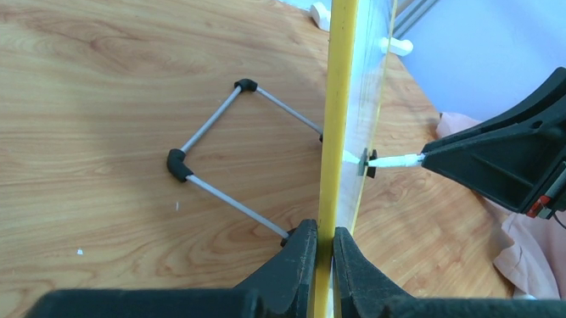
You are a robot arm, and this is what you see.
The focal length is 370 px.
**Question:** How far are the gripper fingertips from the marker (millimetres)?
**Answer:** 158

